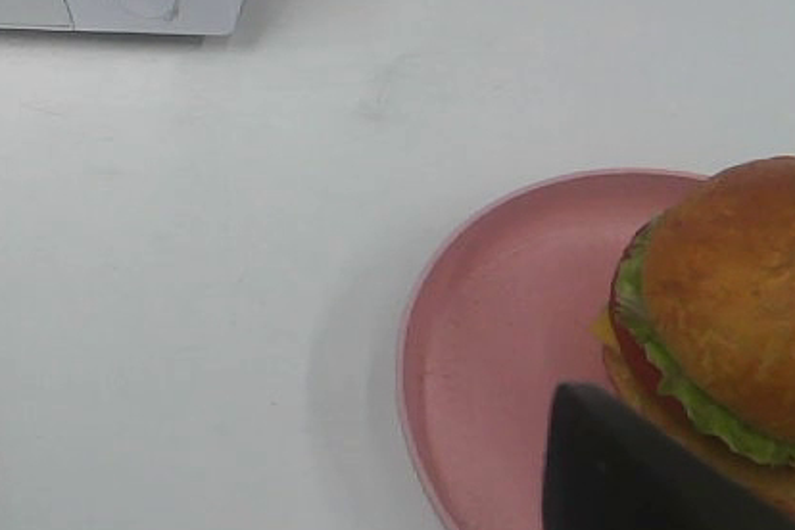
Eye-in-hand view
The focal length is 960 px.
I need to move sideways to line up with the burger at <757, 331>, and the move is 15.0 cm to the right.
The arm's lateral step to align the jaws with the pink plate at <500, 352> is 9.8 cm to the right.
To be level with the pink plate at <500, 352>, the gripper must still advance 23.6 cm.
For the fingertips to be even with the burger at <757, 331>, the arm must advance 15.2 cm.
